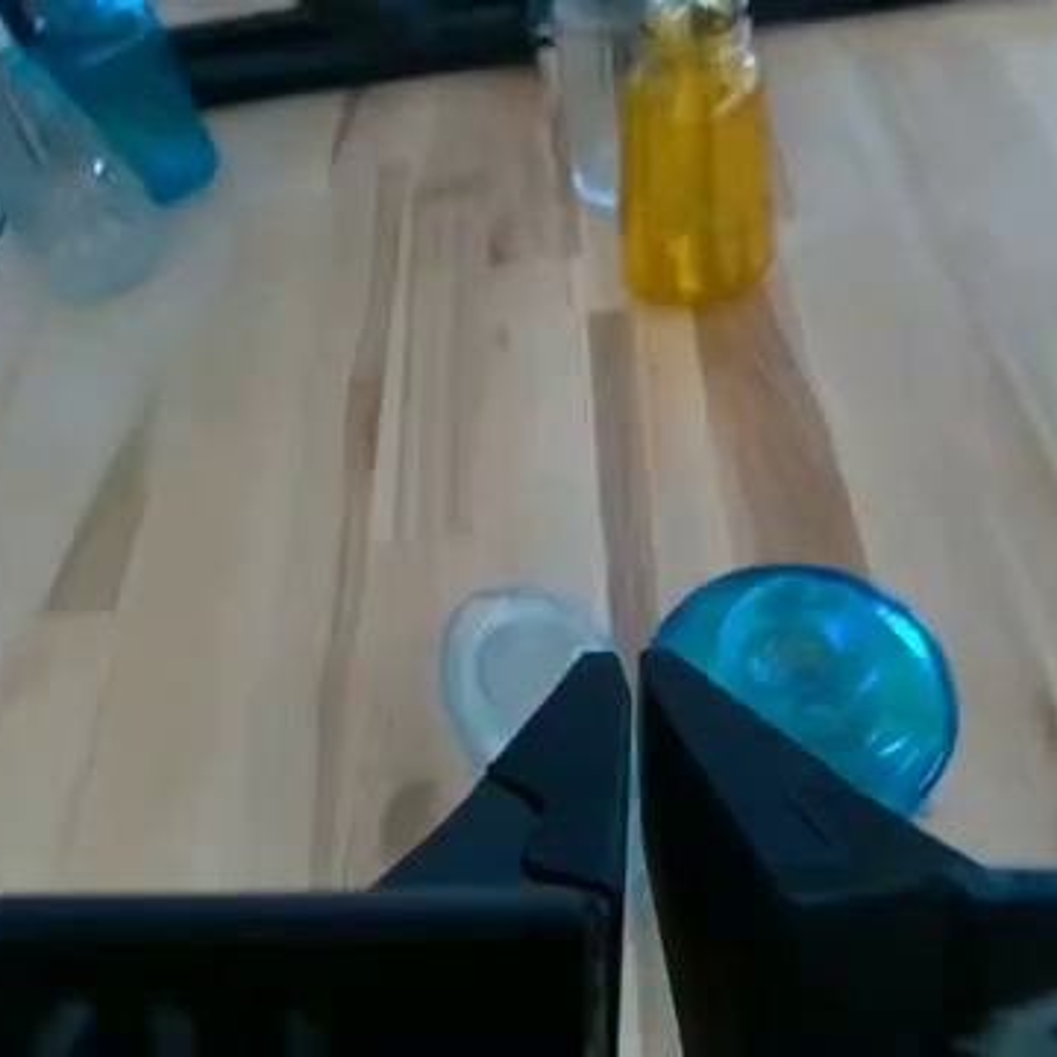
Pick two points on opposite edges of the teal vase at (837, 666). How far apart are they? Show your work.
True span ≈ 6.5 cm
Edges: (713, 579), (954, 748)
Apparent span = √((954 - 713)² + (748 - 579)²) = 294 px
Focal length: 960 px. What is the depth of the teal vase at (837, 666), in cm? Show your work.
Depth = focal length · true span / apparent span = 960 · 6.5 / 294 = 21.2 cm
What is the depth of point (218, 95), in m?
0.561
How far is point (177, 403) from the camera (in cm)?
41.6
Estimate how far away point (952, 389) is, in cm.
36.1
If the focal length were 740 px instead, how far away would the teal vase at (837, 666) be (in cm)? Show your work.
Depth = focal length · true span / apparent span = 740 · 6.5 / 294 = 16.4 cm
